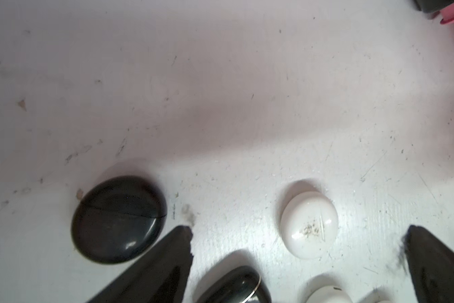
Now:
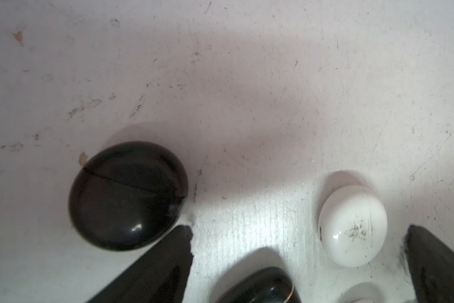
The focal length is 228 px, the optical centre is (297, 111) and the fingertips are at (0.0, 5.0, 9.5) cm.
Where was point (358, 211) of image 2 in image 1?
[310, 213]
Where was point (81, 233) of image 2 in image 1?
[82, 253]
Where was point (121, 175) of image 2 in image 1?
[111, 204]
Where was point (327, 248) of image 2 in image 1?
[288, 246]
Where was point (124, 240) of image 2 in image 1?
[118, 254]
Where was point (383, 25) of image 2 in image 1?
[326, 55]
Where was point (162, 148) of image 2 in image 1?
[143, 179]
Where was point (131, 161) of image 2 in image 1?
[119, 193]
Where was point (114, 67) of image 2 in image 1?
[100, 118]
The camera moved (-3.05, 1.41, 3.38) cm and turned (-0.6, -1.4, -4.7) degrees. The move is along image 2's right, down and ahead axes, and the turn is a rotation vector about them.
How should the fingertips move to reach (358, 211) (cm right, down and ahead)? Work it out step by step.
Same point in image 1: (310, 213)
Lens distortion: small
Corrected for the turn = (310, 213) rotated by (0.6, 1.4, 4.7) degrees = (307, 211)
Parallax in x = 307 - 358 = -51 px
Pixels from centre = 307 - 297 = 10 px
Depth = (focal length · move right - pixels from centre · move ahead) / parallax = (228 · (-3.05) - 10 · 3.38) / (-51) = (-695.4 - 33.8) / (-51) = -729.2 / (-51) = 14.3 cm
Right of the camera ≈ 3.8 cm
Down from the camera ≈ 5.9 cm
From the fingertips = (right, down, depth) - fingertips = (3.8, 5.9, 14.3) - (0.0, 5.0, 9.5) = (3.8, 0.9, 4.8) cm
Would closing now pinch that exact spot? no
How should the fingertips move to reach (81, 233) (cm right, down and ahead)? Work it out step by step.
Same point in image 1: (82, 253)
Lens distortion: small
Corrected for the turn = (82, 253) rotated by (0.6, 1.4, 4.7) degrees = (83, 229)
Parallax in y = 229 - 233 = -4 px, too small to triangulate
Depth by eye ≈ 10.4 cm
Right of the camera ≈ -9.9 cm
Down from the camera ≈ 5.2 cm
From the fingertips = (right, down, depth) - fingertips = (-9.9, 5.2, 10.4) - (0.0, 5.0, 9.5) = (-9.9, 0.2, 0.9) cm
Would closing now pinch that exact spot? no
